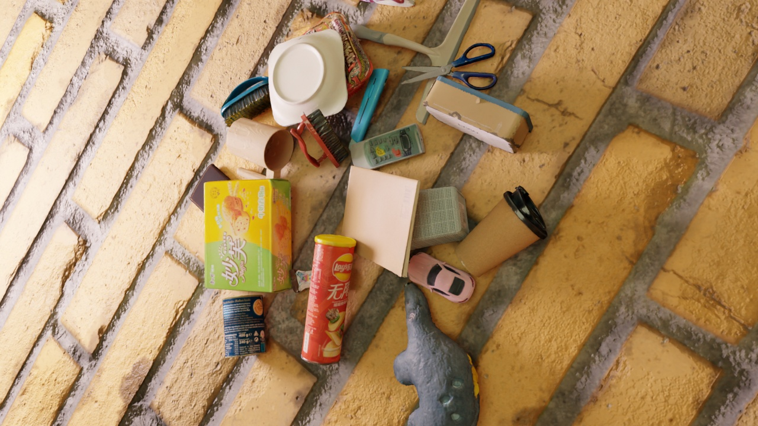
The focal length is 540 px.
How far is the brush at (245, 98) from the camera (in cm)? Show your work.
Edge pixels: (220, 113), (268, 89)
Physical size parallel to the image plane ~ 10.9 cm
Size in the image = sqrt((268 - 220)**2 + (113 - 89)**2) = 54 px
Depth = focal length * physical size / size in the image = 540 * 10.9 / 54 = 109.0 cm
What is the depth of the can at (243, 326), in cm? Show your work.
Edge pixels: (243, 296), (243, 355)
Physical size parallel to the image plane ~ 11.2 cm
Size in the image = 355 - 296 = 59 px
Depth = focal length * physical size / size in the image = 540 * 11.2 / 59 = 102.5 cm
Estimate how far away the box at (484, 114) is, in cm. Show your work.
Edge pixels: (429, 91), (526, 136)
Physical size parallel to the image plane ~ 17.5 cm
Size in the image = sqrt((526 - 429)**2 + (136 - 91)**2) = 107 px
Depth = focal length * physical size / size in the image = 540 * 17.5 / 107 = 88.3 cm
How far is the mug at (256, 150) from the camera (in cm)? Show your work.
Edge pixels: (229, 126), (288, 162)
Physical size parallel to the image plane ~ 13.6 cm
Size in the image = sqrt((288 - 229)**2 + (162 - 126)**2) = 69 px
Depth = focal length * physical size / size in the image = 540 * 13.6 / 69 = 106.4 cm
